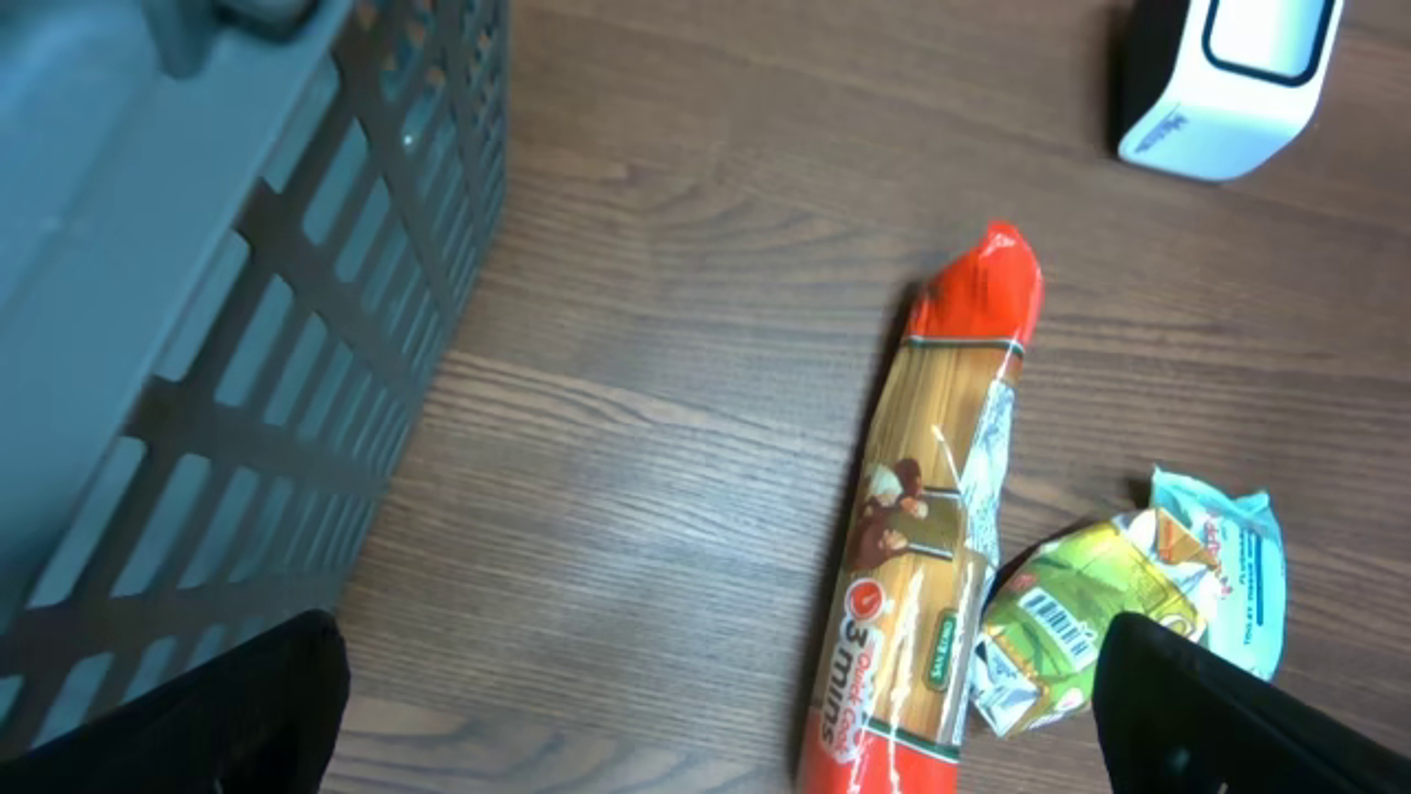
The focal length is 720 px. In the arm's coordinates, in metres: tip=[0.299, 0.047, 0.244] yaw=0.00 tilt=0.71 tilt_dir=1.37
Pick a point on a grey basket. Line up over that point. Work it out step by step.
Grey basket: pixel (228, 327)
Going straight down, the gripper lands at: (612, 595)
Error right in the picture ≈ -0.081 m
Error up in the picture ≈ 0.052 m
Picture right, in the arm's axes = (cos(yaw), sin(yaw)) = (cos(0.00), sin(0.00)) = (1.000, 0.000)
Picture up, in the arm's axes = (-sin(yaw), cos(yaw)) = (0.000, 1.000)
Move = error right * picture right + error up * picture up = -0.081 * (1.000, 0.000) + 0.052 * (0.000, 1.000) = (-0.081, 0.052) m
Goal = tip + move = (0.299, 0.047) + (-0.081, 0.052) = (0.218, 0.099) m
Length of the move = sqrt((-0.081)^2 + 0.052^2) = 0.096 m
Lined up to begin with (within 0.02 m)? 0.096 >= 0.02, so no
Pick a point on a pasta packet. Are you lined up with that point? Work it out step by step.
Pasta packet: pixel (885, 731)
Going straight down, the gripper lands at: (612, 595)
Error right in the picture ≈ 0.108 m
Error up in the picture ≈ -0.050 m
Picture right, in the arm's axes = (cos(yaw), sin(yaw)) = (cos(0.00), sin(0.00)) = (1.000, 0.000)
Picture up, in the arm's axes = (-sin(yaw), cos(yaw)) = (0.000, 1.000)
Move = error right * picture right + error up * picture up = 0.108 * (1.000, 0.000) + (-0.050) * (0.000, 1.000) = (0.108, -0.050) m
Goal = tip + move = (0.299, 0.047) + (0.108, -0.050) = (0.407, -0.003) m
Length of the move = sqrt(0.108^2 + (-0.050)^2) = 0.119 m
Lined up (within 0.02 m)? 0.119 >= 0.02, so no
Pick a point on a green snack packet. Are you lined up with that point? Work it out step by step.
Green snack packet: pixel (1178, 563)
Going straight down, the gripper lands at: (612, 595)
Error right in the picture ≈ 0.260 m
Error up in the picture ≈ 0.017 m
Picture right, in the arm's axes = (cos(yaw), sin(yaw)) = (cos(0.00), sin(0.00)) = (1.000, 0.000)
Picture up, in the arm's axes = (-sin(yaw), cos(yaw)) = (0.000, 1.000)
Move = error right * picture right + error up * picture up = 0.260 * (1.000, 0.000) + 0.017 * (0.000, 1.000) = (0.260, 0.017) m
Goal = tip + move = (0.299, 0.047) + (0.260, 0.017) = (0.559, 0.064) m
Length of the move = sqrt(0.260^2 + 0.017^2) = 0.261 m
Lined up (within 0.02 m)? 0.261 >= 0.02, so no
